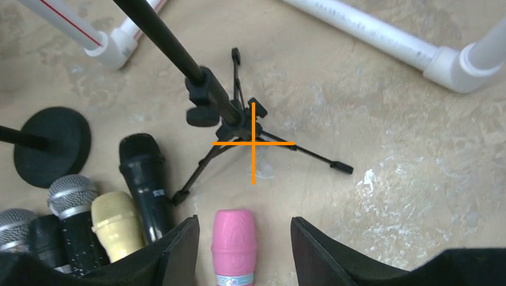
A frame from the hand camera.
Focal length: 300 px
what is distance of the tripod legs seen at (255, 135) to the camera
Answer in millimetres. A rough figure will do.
Roughly 291 millimetres.
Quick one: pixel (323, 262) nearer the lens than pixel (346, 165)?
Yes.
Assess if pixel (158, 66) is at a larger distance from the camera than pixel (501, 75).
Yes.
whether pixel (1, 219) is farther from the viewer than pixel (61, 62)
No.
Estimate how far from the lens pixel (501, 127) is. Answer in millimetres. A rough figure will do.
It's 289 millimetres away.
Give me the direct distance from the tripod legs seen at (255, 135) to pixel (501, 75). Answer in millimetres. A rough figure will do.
I'd say 255 millimetres.
